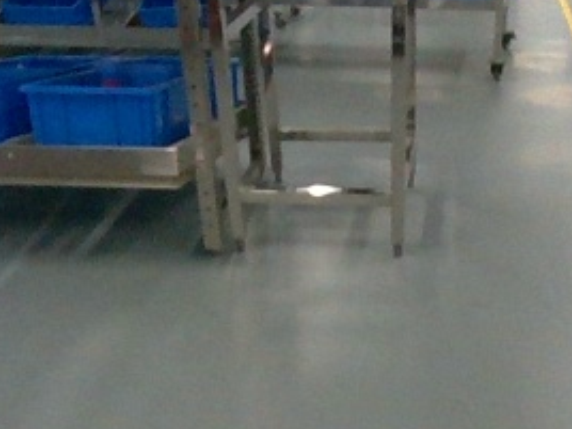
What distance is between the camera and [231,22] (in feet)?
7.943

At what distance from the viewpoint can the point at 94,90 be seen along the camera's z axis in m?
2.327

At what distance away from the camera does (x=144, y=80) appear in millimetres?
2771

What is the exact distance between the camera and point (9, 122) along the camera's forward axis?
2.511 m

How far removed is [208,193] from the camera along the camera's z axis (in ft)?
8.154
